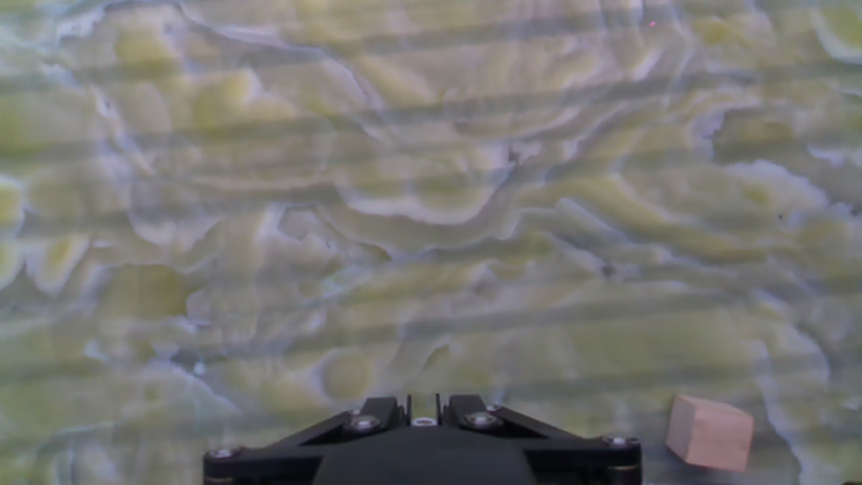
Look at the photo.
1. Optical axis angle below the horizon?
about 90 degrees
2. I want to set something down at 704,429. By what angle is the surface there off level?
about 3 degrees
